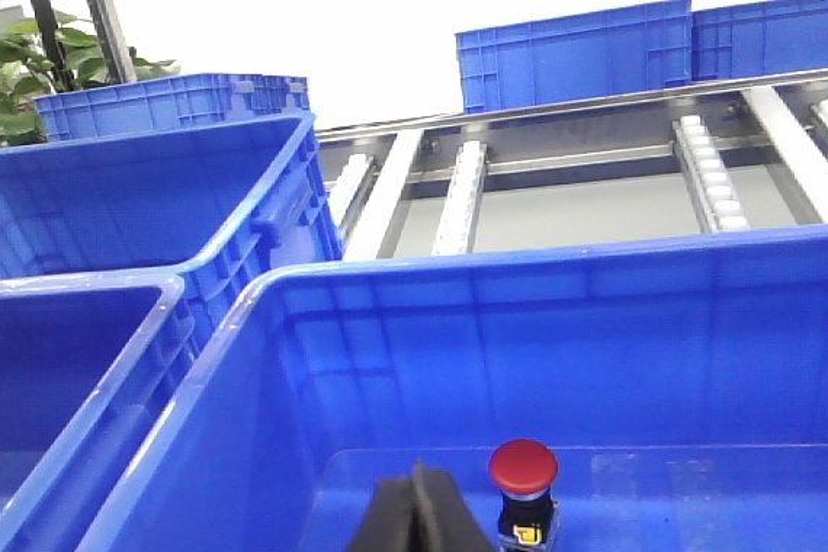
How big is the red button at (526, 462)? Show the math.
True size ≈ 3.6 cm
Endpoints: (501, 488), (543, 446)
Size in the image = sqrt((543 - 501)^2 + (488 - 446)^2) = 59 px
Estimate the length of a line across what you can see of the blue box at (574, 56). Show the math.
True size ≈ 43.2 cm
Endpoints: (461, 73), (689, 40)
Size in the image = sqrt((689 - 461)^2 + (73 - 40)^2) = 230 px
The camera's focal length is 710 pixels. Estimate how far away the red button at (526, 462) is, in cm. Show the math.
Distance from the camera = focal length * true size / size in the image = 710 * 3.6 / 59 = 43.3 cm
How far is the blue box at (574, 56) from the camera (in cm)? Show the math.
Distance from the camera = focal length * true size / size in the image = 710 * 43.2 / 230 = 133.4 cm
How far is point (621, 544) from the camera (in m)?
0.45
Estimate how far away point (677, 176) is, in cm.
102.8
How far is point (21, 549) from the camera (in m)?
0.33
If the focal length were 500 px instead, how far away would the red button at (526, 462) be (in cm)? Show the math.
Distance from the camera = focal length * true size / size in the image = 500 * 3.6 / 59 = 30.5 cm
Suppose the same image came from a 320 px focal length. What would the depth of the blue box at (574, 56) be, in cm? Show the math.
Distance from the camera = focal length * true size / size in the image = 320 * 43.2 / 230 = 60.1 cm
